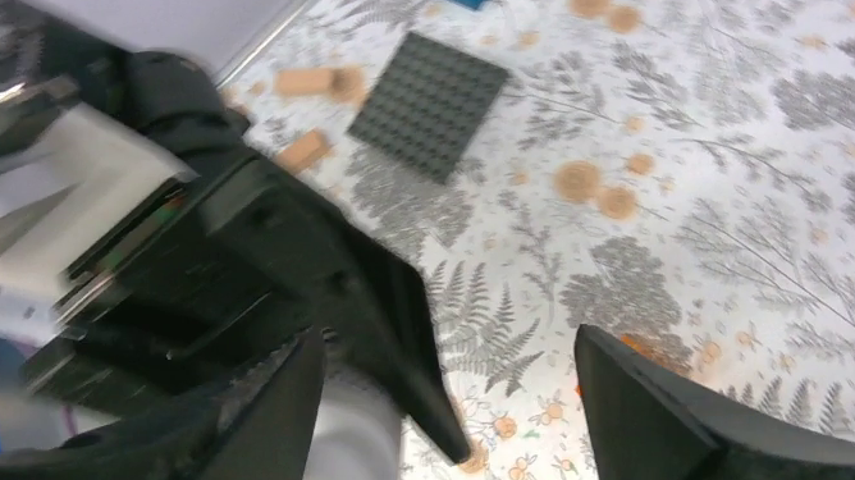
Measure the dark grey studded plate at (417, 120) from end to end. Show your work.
Real size ≈ 12.3 cm
Opposite edges: (396, 158), (458, 52)
Size in the image = √((458 - 396)² + (158 - 52)²) = 123 px
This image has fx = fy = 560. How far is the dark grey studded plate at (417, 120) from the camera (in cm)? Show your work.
Distance from the camera = focal length × real size / size in the image = 560 × 12.3 / 123 = 56.0 cm
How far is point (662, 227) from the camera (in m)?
0.458
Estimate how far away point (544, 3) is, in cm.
53.9
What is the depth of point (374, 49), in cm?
59.8
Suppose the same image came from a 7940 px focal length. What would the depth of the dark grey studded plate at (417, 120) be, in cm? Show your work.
Distance from the camera = focal length × real size / size in the image = 7940 × 12.3 / 123 = 794.0 cm
